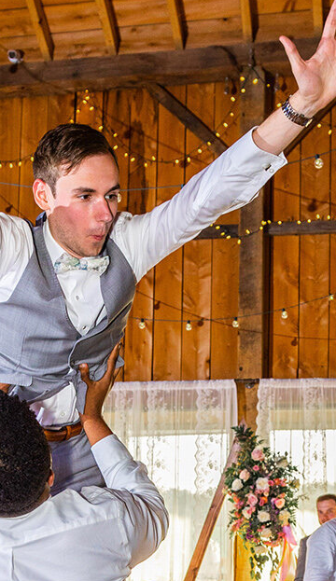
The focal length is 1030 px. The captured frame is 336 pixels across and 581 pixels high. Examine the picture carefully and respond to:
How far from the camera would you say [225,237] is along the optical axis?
9.66 meters

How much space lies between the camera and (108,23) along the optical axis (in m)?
9.58

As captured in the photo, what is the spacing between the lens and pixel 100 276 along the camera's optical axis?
2.18 metres

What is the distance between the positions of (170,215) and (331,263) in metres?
7.40

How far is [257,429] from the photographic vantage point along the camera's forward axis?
9026 mm

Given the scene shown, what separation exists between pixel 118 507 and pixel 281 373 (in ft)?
24.6

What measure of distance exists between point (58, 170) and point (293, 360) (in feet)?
24.1

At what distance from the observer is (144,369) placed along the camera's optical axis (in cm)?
950

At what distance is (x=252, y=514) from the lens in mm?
6759

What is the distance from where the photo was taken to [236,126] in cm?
981

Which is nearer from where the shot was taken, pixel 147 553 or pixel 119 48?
pixel 147 553

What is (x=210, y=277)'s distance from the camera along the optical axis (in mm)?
9616

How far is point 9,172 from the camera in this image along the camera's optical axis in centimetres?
1009

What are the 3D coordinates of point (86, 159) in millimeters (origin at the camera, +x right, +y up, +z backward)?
(-167, 262, -2135)

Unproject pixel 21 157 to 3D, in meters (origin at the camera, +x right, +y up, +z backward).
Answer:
(-1.42, 1.27, -10.13)

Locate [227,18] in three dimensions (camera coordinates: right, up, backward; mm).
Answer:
(512, 2392, -9694)

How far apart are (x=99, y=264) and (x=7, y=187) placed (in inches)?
319

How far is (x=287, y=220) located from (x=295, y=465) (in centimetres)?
224

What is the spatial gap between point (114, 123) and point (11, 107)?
1.05 metres

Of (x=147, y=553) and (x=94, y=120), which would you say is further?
(x=94, y=120)
